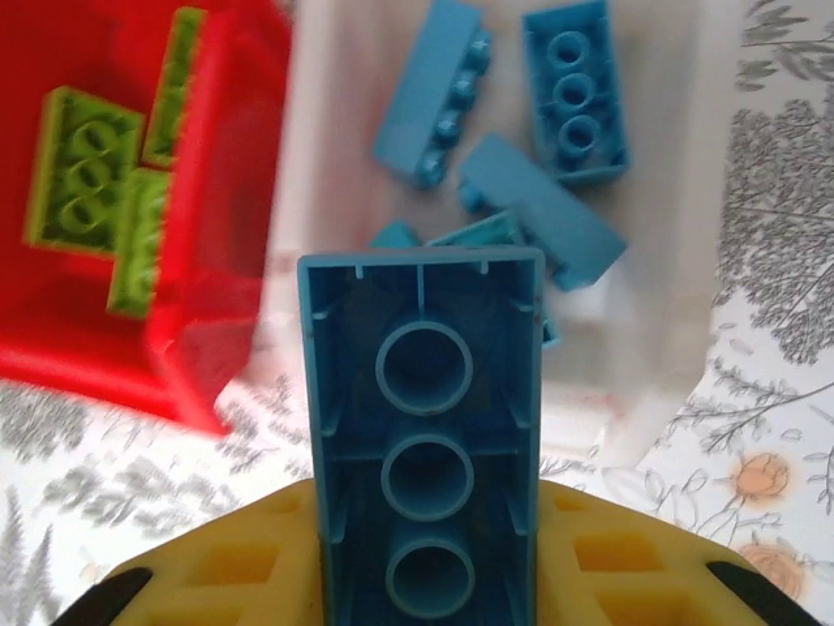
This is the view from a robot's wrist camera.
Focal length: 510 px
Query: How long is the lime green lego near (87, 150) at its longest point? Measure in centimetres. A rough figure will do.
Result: approximately 6 cm
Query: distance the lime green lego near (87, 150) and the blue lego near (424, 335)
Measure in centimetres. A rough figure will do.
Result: approximately 20 cm
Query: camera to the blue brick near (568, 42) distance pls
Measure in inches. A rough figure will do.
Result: approximately 7 in
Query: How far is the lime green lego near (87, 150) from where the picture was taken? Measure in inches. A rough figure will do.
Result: approximately 8 in
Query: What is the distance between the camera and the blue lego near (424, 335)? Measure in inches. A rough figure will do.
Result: approximately 3 in
